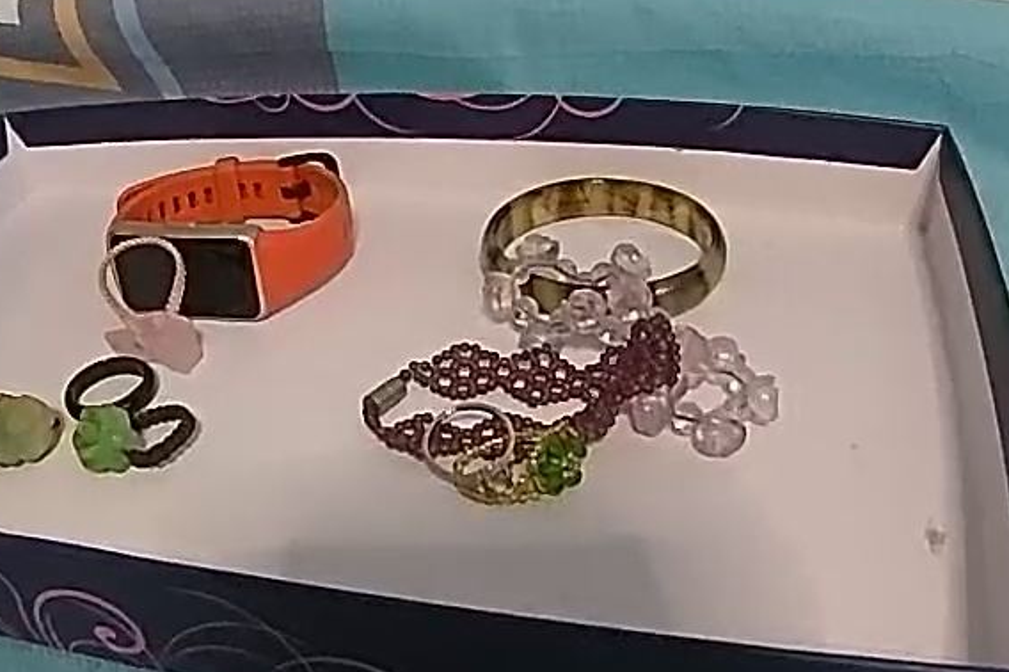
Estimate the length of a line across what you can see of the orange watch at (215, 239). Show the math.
Actual size ~ 6.3 cm
Endpoints: (107, 244), (353, 233)
Size in the image = sqrt((353 - 107)**2 + (244 - 233)**2) = 246 px
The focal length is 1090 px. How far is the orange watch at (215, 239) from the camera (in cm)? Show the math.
Depth = focal length * actual size / size in the image = 1090 * 6.3 / 246 = 27.9 cm
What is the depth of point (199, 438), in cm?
23.8
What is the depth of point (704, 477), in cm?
20.6
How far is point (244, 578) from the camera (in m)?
0.161
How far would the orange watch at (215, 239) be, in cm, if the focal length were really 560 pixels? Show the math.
Depth = focal length * actual size / size in the image = 560 * 6.3 / 246 = 14.3 cm
